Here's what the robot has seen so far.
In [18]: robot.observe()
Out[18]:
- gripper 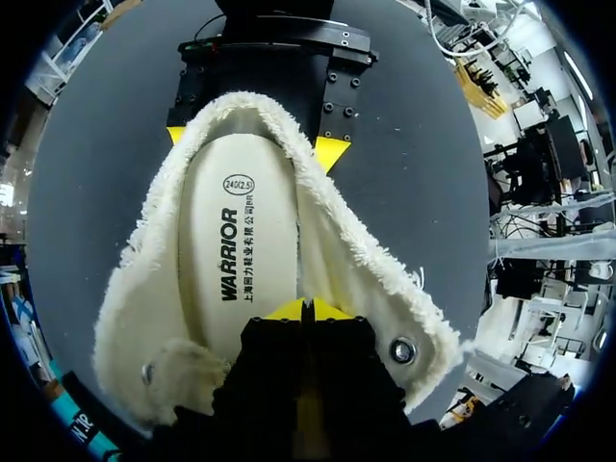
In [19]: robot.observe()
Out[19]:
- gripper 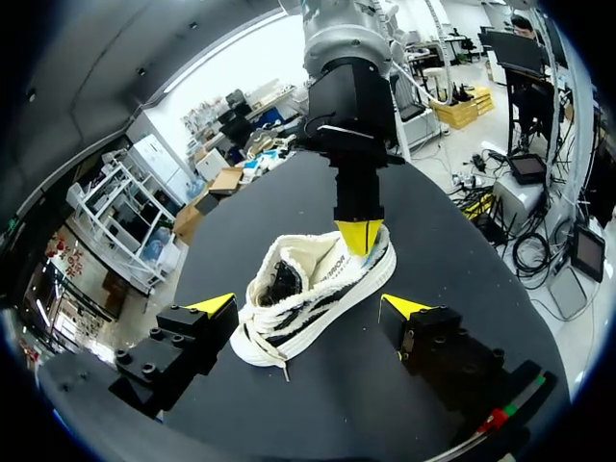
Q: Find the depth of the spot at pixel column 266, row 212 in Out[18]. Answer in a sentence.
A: The camera is 0.102 metres from the spot at pixel column 266, row 212 in Out[18].
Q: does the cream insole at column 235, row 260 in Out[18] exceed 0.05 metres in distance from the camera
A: yes
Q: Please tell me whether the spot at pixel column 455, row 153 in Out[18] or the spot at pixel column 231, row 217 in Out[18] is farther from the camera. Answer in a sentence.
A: The spot at pixel column 455, row 153 in Out[18] is the more distant one.
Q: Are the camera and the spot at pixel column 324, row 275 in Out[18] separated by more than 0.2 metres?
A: no
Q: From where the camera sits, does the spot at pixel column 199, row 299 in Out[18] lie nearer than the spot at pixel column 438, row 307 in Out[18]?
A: yes
